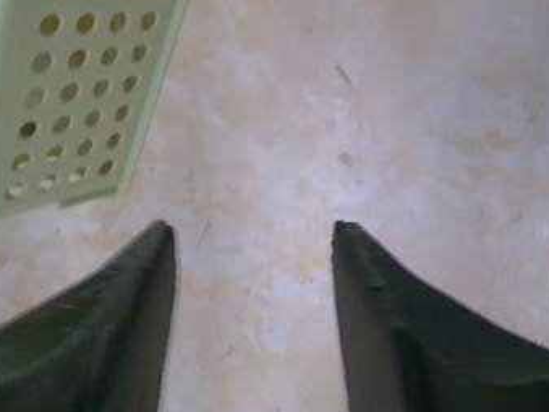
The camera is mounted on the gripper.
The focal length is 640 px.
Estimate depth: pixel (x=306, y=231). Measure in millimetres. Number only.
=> 255
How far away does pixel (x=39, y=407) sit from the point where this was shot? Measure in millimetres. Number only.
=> 56
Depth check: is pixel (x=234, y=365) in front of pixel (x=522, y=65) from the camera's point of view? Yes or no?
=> No
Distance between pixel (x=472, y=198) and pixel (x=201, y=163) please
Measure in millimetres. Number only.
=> 118
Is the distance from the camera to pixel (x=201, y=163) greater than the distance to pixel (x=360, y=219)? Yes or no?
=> Yes
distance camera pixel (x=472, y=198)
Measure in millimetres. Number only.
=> 213
